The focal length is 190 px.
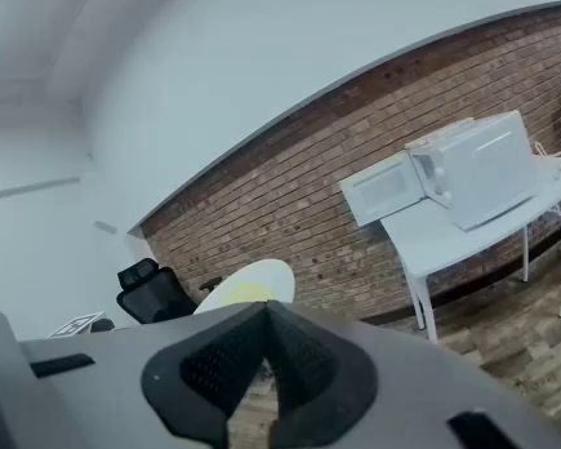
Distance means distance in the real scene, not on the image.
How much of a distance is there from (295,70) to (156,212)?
1.600m

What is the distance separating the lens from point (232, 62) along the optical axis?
0.830 meters

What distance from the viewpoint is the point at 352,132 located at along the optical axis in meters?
0.931

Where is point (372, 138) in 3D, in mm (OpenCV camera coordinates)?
(483, -439, 911)

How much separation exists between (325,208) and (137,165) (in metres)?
1.466

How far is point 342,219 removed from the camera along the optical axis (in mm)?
1091

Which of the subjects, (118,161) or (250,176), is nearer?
(250,176)

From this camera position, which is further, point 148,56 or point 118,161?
point 118,161

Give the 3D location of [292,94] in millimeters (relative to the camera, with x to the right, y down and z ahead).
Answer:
(62, -621, 821)

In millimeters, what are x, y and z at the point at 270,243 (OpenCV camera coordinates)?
(-68, 125, 1292)

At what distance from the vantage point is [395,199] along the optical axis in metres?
0.867

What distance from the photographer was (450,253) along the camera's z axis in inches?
16.38

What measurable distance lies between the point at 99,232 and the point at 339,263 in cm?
210.8

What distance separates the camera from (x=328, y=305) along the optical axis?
129.0cm

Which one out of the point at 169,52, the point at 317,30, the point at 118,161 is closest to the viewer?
the point at 317,30

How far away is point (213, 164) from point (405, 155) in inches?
41.34

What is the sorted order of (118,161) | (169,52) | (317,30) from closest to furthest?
(317,30) < (169,52) < (118,161)

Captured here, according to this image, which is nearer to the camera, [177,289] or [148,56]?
[148,56]

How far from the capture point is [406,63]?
0.722 m

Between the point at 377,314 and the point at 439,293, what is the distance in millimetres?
417

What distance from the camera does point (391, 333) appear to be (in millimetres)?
73

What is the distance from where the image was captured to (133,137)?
122.5 centimetres

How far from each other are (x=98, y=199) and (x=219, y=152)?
1580 mm
